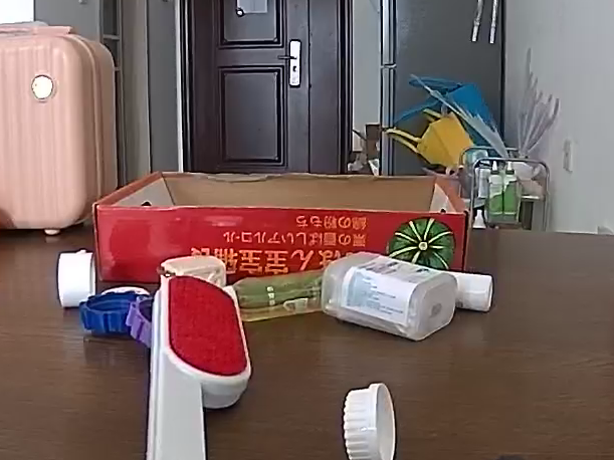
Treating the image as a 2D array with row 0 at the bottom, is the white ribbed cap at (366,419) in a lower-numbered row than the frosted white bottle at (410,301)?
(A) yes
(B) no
(A) yes
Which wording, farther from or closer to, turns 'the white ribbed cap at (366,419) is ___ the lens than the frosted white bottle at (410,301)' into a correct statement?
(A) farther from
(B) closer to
(B) closer to
